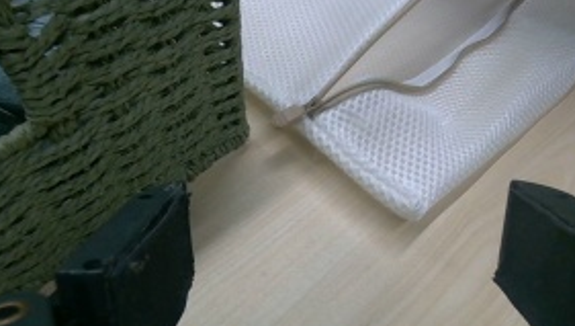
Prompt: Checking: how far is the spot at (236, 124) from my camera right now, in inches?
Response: The estimated depth of the spot at (236, 124) from the camera is 8.8 in.

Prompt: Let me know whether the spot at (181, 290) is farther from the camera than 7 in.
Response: no

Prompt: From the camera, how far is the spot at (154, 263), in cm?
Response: The spot at (154, 263) appears at a camera distance of 7.8 cm.

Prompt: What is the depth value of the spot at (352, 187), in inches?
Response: From where the picture was taken, the spot at (352, 187) is about 8.8 in away.

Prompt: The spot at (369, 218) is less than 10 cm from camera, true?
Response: no

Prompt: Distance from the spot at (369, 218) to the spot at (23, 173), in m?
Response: The vector from the spot at (23, 173) to the spot at (369, 218) has a length of 0.142 m.

